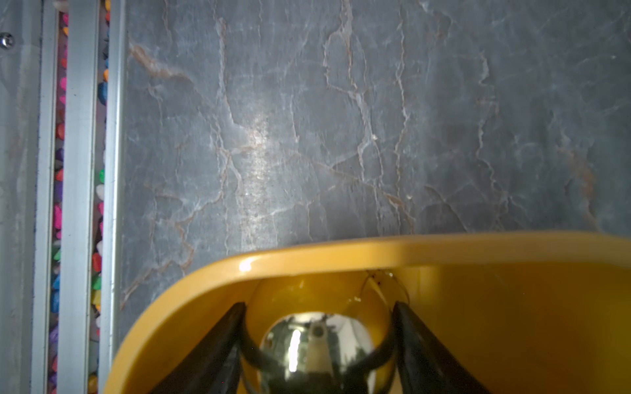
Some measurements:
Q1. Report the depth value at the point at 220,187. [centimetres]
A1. Approximately 12.5 centimetres.

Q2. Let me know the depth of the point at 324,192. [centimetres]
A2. Approximately 11.6 centimetres.

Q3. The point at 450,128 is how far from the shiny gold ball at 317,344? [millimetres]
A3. Approximately 108 millimetres.

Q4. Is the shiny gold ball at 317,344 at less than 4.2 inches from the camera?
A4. Yes.

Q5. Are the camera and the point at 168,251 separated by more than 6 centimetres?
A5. Yes.

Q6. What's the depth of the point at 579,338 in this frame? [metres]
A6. Approximately 0.084 metres.

